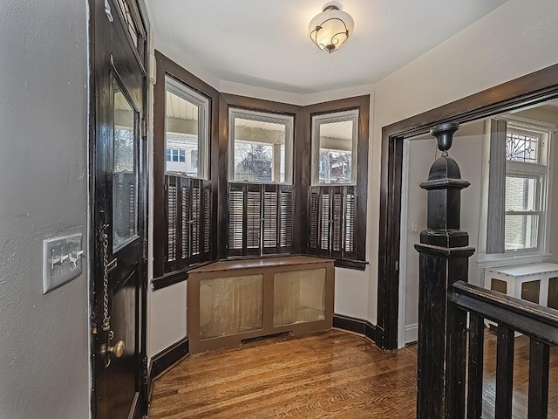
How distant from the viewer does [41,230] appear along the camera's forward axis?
673 mm

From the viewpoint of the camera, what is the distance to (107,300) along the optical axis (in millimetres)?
1126

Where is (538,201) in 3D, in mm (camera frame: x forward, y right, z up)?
(3857, 3258, 104)

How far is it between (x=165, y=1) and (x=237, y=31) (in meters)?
0.51

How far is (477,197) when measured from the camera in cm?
336

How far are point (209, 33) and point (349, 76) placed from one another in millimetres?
1373

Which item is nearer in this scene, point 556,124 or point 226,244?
point 226,244

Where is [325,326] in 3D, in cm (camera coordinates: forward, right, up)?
(329, 50, -125)

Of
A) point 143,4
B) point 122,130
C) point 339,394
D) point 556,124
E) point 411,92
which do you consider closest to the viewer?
point 122,130

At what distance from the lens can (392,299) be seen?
294 cm

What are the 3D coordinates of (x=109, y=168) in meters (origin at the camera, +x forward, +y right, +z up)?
(1.12, -0.62, 0.15)

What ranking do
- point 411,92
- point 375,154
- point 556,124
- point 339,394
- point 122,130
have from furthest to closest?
point 556,124
point 375,154
point 411,92
point 339,394
point 122,130

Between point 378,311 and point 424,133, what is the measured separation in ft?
5.60

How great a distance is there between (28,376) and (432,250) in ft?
4.84

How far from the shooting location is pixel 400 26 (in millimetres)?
2082

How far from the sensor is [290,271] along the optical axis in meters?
3.14

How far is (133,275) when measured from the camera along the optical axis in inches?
66.4

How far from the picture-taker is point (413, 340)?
10.0 ft

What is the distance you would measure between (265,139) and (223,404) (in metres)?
2.45

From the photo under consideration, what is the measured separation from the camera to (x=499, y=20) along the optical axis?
187 cm

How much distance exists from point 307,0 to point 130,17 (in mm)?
990

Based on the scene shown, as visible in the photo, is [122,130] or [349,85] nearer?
[122,130]

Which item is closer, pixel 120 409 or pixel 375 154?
pixel 120 409
